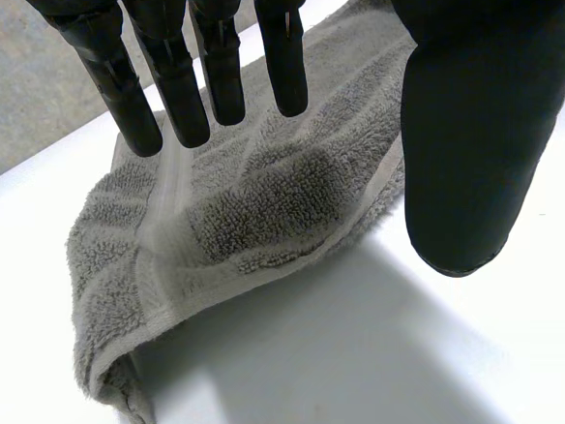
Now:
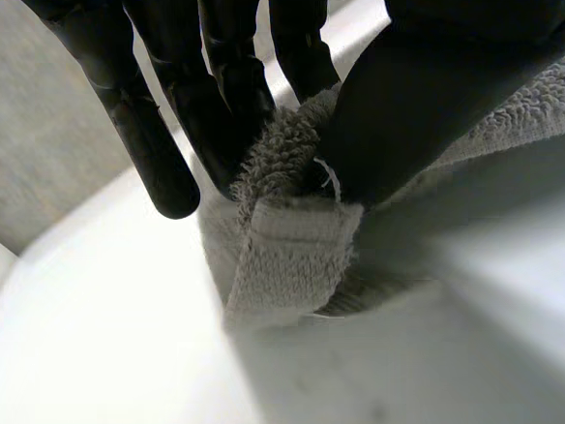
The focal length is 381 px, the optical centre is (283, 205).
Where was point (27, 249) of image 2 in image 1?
out of view
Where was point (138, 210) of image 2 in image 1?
[65, 180]
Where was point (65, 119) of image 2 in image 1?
out of view
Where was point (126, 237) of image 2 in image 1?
[50, 203]
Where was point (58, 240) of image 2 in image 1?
out of view
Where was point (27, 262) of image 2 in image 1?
out of view
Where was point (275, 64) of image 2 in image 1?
hidden
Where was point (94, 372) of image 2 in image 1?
[6, 310]
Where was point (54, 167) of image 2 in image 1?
out of view
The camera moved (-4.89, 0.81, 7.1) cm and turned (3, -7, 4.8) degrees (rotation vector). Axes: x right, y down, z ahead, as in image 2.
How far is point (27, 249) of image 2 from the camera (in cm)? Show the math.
Same point in image 1: out of view, so can't triangulate
Depth by eye ≈ 59.5 cm
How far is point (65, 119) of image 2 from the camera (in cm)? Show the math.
Same point in image 1: out of view, so can't triangulate
Depth by eye ≈ 57.8 cm
